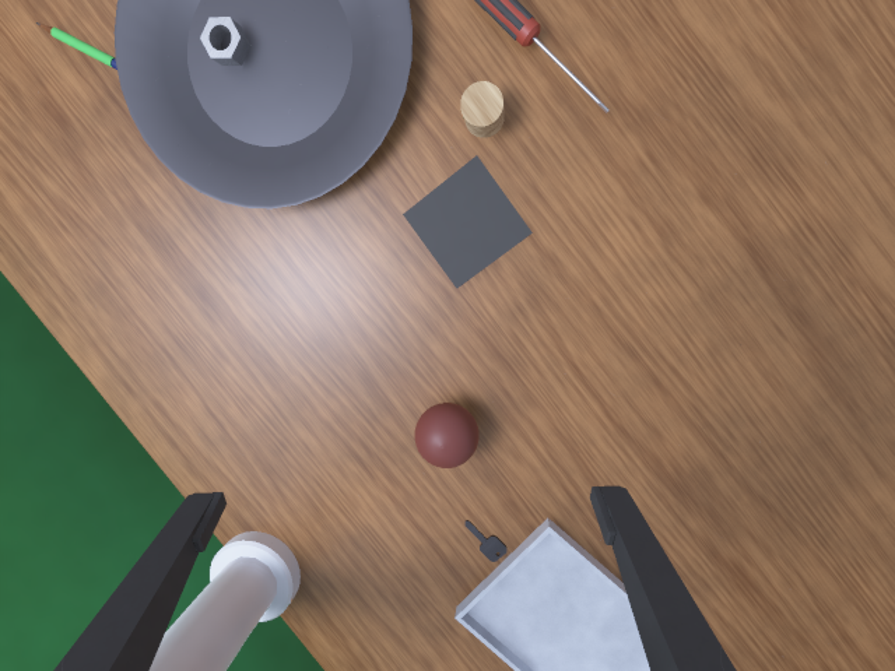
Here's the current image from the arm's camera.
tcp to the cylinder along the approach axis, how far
13 inches

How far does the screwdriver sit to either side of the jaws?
3 inches to the right

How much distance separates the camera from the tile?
17 inches

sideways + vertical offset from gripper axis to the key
2 inches to the right, 12 inches down

